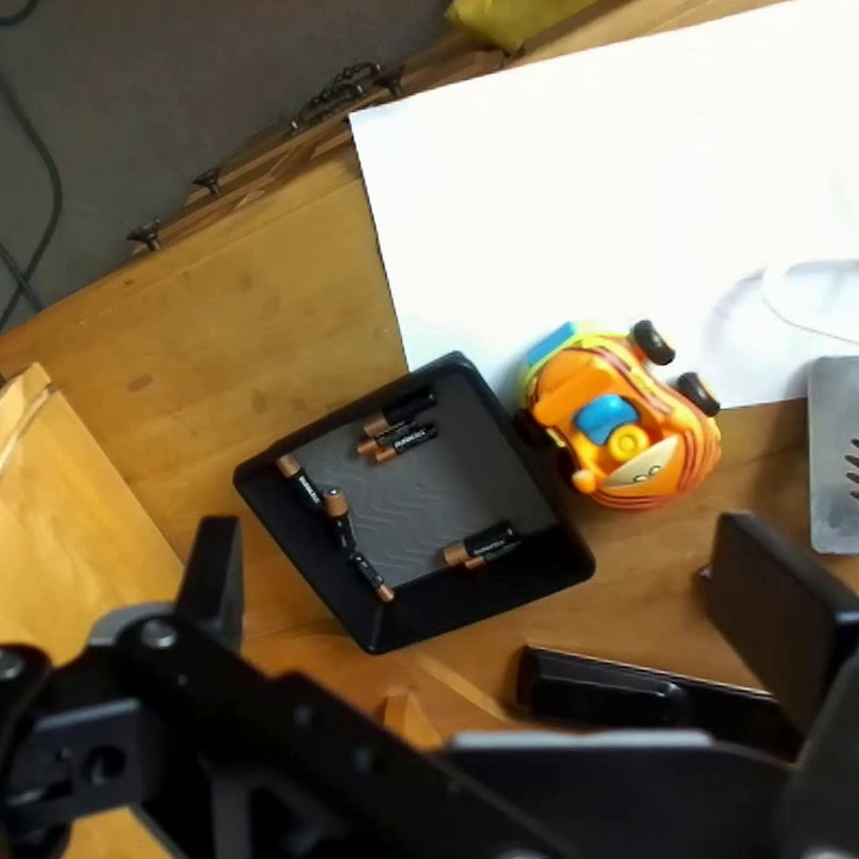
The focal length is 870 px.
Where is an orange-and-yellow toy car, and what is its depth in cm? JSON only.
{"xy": [632, 427], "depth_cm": 48.1}
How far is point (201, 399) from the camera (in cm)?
59.1
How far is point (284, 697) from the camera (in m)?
0.10
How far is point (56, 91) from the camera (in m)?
1.31
